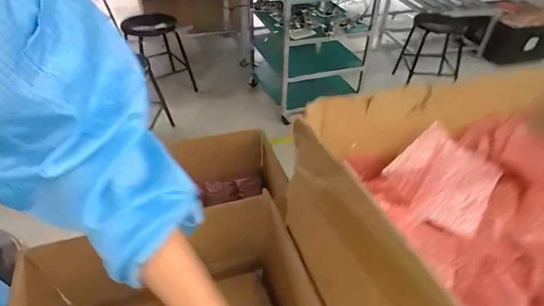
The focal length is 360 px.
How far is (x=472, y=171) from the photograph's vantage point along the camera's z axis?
0.518 m

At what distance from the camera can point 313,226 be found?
48.2 cm

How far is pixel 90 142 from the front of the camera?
310 mm

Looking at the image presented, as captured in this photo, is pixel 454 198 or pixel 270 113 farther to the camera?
pixel 270 113

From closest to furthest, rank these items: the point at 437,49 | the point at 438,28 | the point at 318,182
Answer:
the point at 318,182 < the point at 438,28 < the point at 437,49

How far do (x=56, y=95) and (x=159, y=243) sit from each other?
0.157 metres

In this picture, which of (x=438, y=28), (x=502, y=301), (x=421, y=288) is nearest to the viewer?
(x=421, y=288)

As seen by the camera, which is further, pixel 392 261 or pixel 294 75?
pixel 294 75

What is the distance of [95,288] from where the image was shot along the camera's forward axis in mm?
698

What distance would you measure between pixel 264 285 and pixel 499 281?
0.413 meters

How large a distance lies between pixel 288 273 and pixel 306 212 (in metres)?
0.183

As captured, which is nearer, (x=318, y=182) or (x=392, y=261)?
(x=392, y=261)

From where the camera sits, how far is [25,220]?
0.547 metres

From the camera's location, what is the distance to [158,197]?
0.328 meters

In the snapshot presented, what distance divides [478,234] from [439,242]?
57mm

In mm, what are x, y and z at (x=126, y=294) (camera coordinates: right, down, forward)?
(-286, 278, 710)

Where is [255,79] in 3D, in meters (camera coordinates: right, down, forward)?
(-0.113, -0.514, 2.522)

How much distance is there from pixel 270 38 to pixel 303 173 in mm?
1602

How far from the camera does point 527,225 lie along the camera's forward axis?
503 mm

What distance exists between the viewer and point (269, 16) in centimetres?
202.0

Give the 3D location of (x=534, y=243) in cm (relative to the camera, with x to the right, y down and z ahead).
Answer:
(36.4, 12.5, 50.2)

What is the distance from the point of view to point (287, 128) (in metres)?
2.185

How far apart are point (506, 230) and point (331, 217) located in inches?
10.79
